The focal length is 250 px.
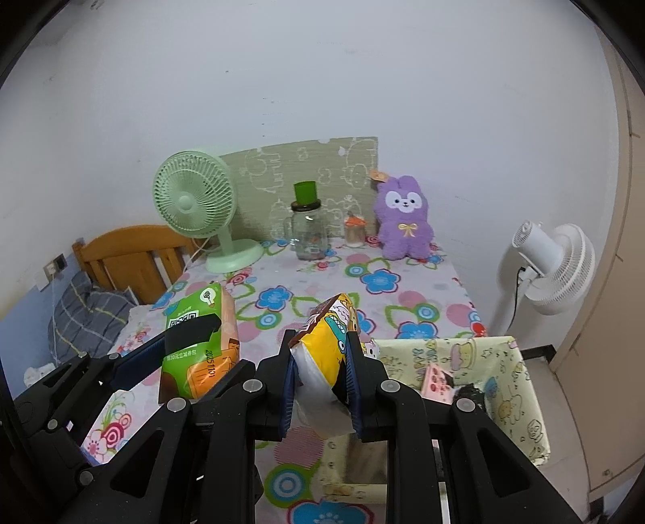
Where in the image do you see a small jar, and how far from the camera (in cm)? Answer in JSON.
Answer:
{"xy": [354, 233], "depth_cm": 62.0}

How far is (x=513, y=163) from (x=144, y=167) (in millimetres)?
1184

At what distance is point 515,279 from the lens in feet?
2.301

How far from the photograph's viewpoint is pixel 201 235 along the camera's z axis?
1.775 feet

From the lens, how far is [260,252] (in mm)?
661

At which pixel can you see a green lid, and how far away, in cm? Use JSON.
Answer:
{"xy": [306, 193], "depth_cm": 53.2}

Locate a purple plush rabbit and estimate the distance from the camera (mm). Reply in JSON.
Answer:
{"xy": [403, 220], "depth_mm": 538}

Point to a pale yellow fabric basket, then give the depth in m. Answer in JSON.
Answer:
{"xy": [511, 406], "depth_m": 0.169}

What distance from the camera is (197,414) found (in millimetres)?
65

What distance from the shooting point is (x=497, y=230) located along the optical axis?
626mm

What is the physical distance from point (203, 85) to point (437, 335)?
0.837 metres

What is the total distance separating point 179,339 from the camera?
12.1 cm

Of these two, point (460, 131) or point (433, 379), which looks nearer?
point (433, 379)

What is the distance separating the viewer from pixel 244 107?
1.763 feet

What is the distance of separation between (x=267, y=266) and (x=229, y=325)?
1.582 feet

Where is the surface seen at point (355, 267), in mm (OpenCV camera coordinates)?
(79, -18, 552)

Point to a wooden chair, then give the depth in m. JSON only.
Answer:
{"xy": [133, 258], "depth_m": 0.813}

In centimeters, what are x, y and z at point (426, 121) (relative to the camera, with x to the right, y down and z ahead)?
(27.2, -39.8, 50.7)

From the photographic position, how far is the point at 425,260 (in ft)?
1.811

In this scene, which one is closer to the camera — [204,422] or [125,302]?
[204,422]

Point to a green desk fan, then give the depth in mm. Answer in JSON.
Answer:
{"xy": [197, 205], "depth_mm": 467}

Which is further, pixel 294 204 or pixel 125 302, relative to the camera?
pixel 125 302

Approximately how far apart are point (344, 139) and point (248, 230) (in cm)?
39.2
